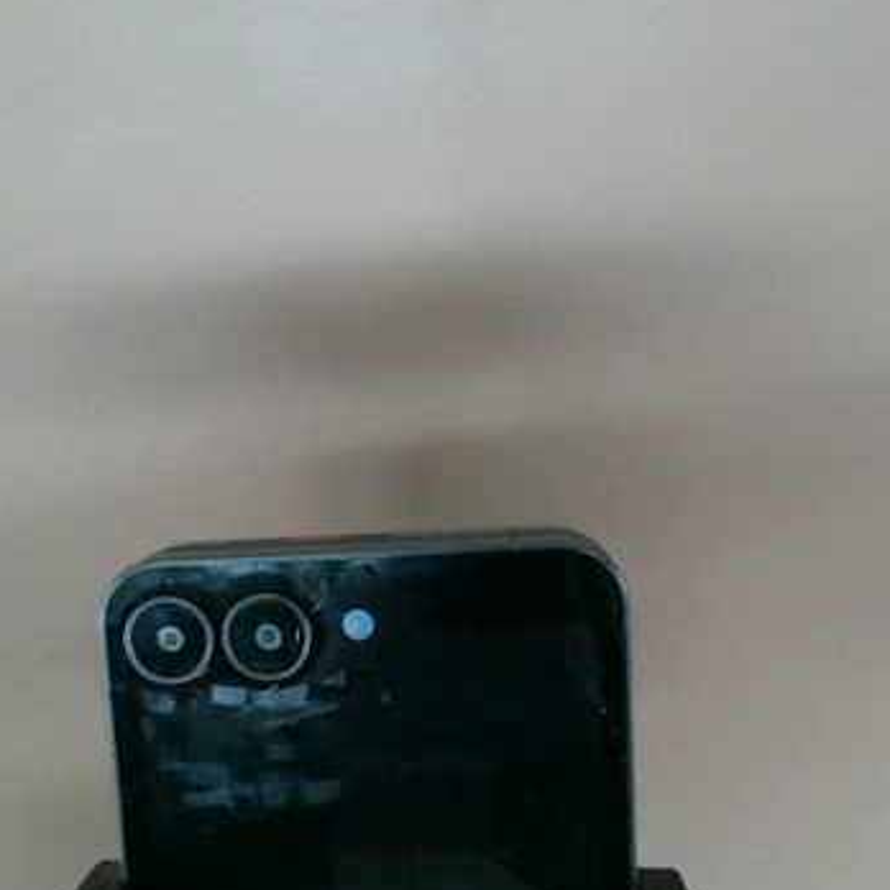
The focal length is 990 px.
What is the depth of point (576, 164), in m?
0.251
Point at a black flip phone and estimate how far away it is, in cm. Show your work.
Pixel: (372, 732)
Endpoints: (124, 834), (630, 812)
Size in the image = √((630 − 124)² + (834 − 812)²) = 506 px
Physical size ≈ 7.3 cm
Distance = focal length × physical size ÷ size in the image = 990 × 7.3 ÷ 506 = 14.3 cm
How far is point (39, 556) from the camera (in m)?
0.282
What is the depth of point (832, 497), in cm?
28.8
